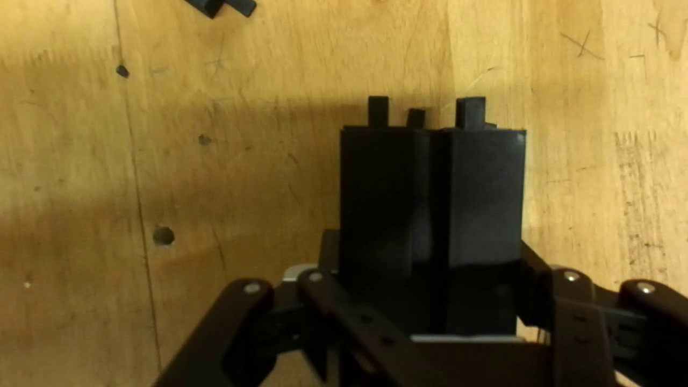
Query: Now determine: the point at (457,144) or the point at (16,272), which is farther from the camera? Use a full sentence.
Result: Of the two, the point at (457,144) and the point at (16,272), the farther is the point at (16,272).
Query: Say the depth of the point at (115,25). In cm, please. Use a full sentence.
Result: The range from the camera to the point at (115,25) is 18.0 centimeters.
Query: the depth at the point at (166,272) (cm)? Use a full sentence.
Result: Seen from the camera, the point at (166,272) lies at a depth of 18.6 centimeters.
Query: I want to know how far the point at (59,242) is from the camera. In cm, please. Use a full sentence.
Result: The camera sees the point at (59,242) at a depth of 18.2 centimeters.
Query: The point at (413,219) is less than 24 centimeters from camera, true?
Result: yes
